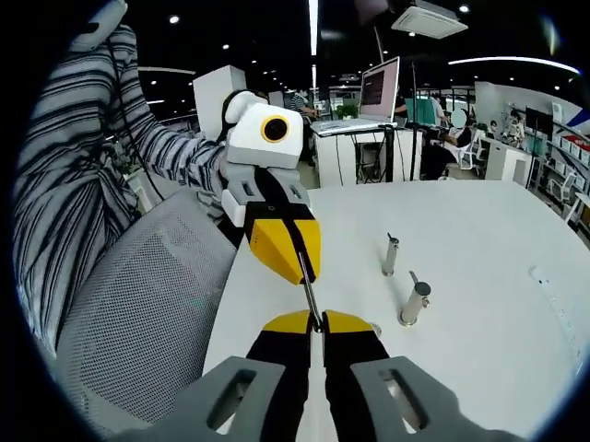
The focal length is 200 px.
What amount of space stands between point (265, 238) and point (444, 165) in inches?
98.59

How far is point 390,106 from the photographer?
1.648ft

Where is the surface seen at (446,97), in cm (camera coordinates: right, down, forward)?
(321.8, -295.8, 286.7)

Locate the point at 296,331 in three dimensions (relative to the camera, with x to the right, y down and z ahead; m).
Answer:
(-0.005, 0.051, 0.084)

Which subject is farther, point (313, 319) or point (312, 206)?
point (312, 206)

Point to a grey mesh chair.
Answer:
(138,304)

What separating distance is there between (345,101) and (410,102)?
3442 mm

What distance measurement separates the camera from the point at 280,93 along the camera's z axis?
426.4 cm

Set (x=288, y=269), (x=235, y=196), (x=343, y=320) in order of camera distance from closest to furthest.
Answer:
(x=343, y=320), (x=288, y=269), (x=235, y=196)

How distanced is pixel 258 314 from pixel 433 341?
23.0 centimetres

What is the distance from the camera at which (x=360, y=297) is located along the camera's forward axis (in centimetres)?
24.5

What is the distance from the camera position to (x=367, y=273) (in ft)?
0.919

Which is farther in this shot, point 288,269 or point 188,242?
point 188,242

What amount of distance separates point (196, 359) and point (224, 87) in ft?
15.456

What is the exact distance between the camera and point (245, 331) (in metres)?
0.217

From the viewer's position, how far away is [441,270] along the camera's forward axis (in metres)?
0.256

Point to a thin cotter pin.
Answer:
(307, 285)

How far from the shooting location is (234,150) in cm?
16.5

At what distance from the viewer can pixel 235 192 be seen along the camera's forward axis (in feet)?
0.478
